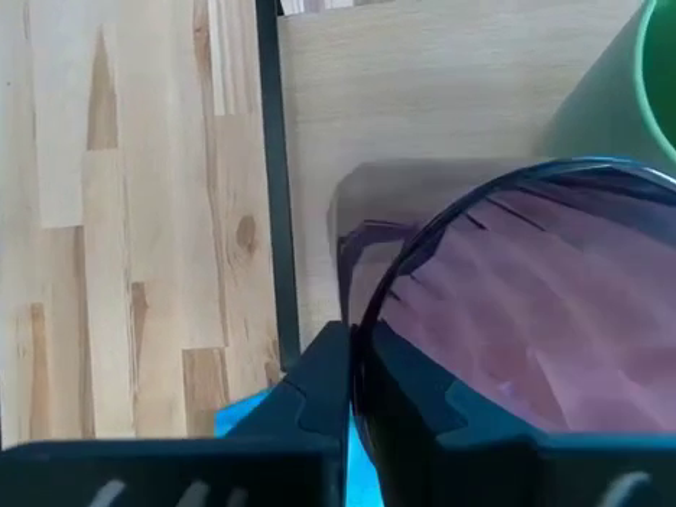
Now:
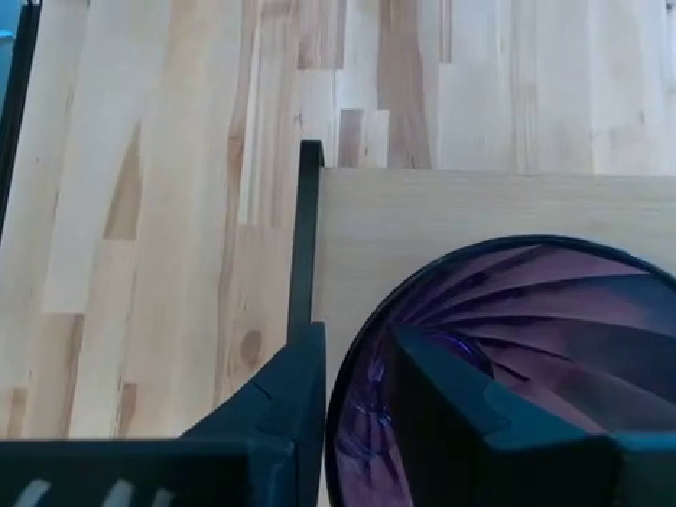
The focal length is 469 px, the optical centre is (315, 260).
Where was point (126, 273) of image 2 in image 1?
[115, 181]
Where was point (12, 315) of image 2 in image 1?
[14, 237]
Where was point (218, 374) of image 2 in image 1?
[220, 264]
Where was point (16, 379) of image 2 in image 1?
[31, 295]
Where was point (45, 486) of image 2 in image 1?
on the gripper
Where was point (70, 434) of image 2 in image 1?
[90, 340]
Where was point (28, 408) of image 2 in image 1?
[47, 321]
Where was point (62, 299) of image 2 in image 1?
[59, 215]
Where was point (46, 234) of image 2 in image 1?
[31, 155]
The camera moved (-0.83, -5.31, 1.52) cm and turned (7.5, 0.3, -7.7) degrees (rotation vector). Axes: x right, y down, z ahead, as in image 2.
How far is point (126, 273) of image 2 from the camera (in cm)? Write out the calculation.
Same point in image 1: (115, 181)
Lens distortion: small
Corrected for the turn = (115, 181) rotated by (-7.5, -0.3, 7.7) degrees = (124, 217)
Shift in y = 217 - 273 = -56 px
Pixels from centre = 217 - 260 = -43 px
Depth = (focal length * move down - pixels from centre * move ahead) / shift = (469 * (-5.31) - (-43) * 1.52) / (-56) = (-2490.39 - (-65.36)) / (-56) = -2425.03 / (-56) = 43.3 cm
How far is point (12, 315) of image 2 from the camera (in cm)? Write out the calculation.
Same point in image 1: (14, 237)
Lens distortion: small
Corrected for the turn = (14, 237) rotated by (-7.5, -0.3, 7.7) degrees = (13, 258)
Shift in y = 258 - 315 = -57 px
Pixels from centre = 258 - 260 = -2 px
Depth = (focal length * move down - pixels from centre * move ahead) / shift = (469 * (-5.31) - (-2) * 1.52) / (-57) = (-2490.39 - (-3.04)) / (-57) = -2487.35 / (-57) = 43.6 cm
